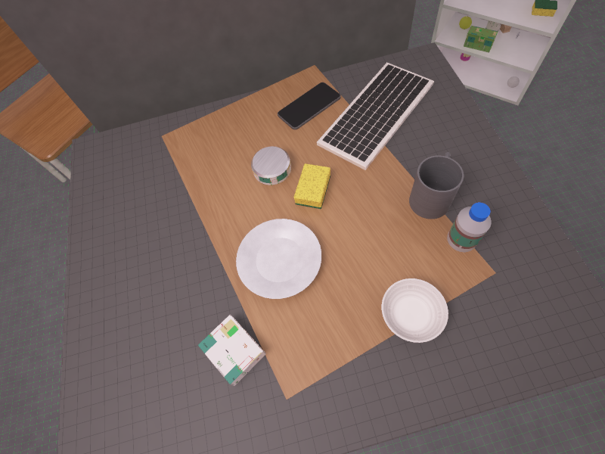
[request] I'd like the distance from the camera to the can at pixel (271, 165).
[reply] From where the picture was taken, the can at pixel (271, 165) is about 31.4 inches away.
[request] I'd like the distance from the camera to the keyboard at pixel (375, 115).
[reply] From where the picture was taken, the keyboard at pixel (375, 115) is about 33.7 inches away.
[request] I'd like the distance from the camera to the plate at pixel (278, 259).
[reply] From where the picture was taken, the plate at pixel (278, 259) is about 28.7 inches away.
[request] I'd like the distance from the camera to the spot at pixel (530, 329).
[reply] From where the picture was taken, the spot at pixel (530, 329) is about 24.8 inches away.
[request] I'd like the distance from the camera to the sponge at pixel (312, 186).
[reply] From where the picture was taken, the sponge at pixel (312, 186) is about 30.2 inches away.
